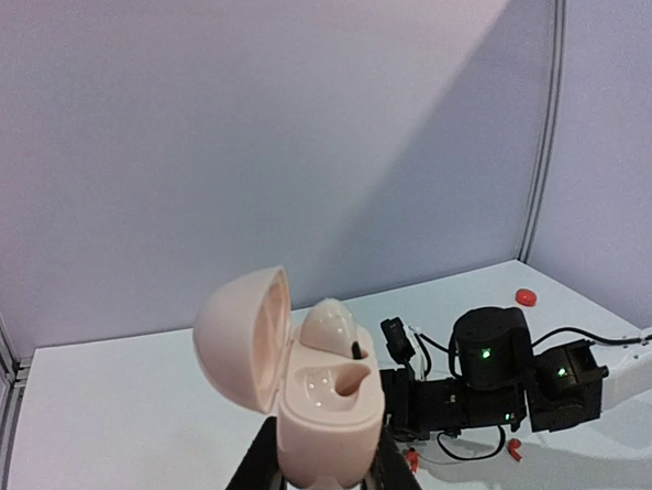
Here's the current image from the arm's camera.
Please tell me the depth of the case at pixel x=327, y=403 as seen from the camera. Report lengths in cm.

6.7

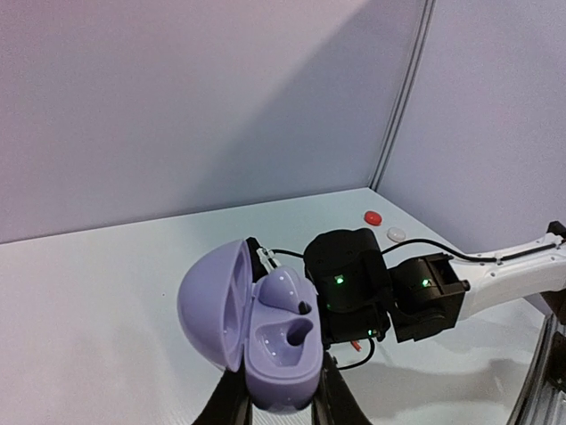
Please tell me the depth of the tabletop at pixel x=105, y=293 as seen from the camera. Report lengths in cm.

40.0

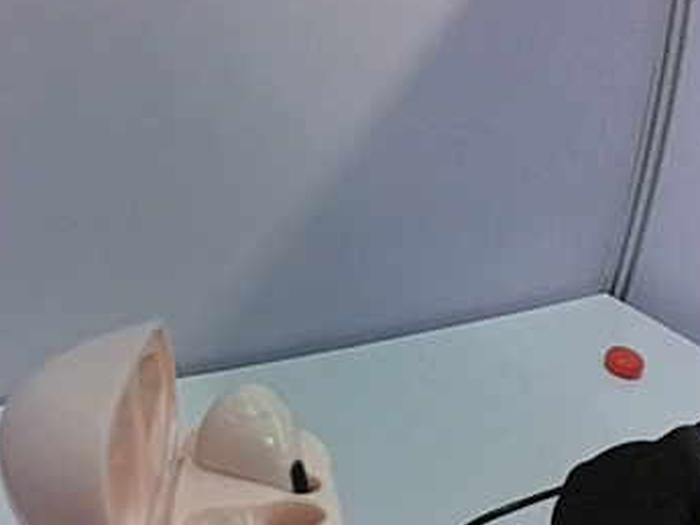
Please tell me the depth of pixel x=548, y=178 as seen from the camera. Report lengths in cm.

83.4

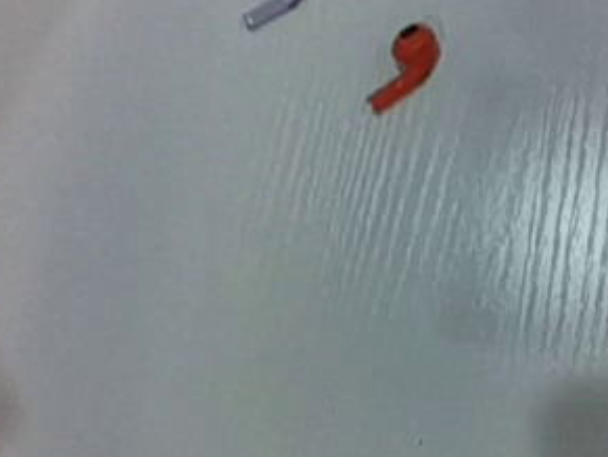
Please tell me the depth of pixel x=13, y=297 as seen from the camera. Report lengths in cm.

28.4

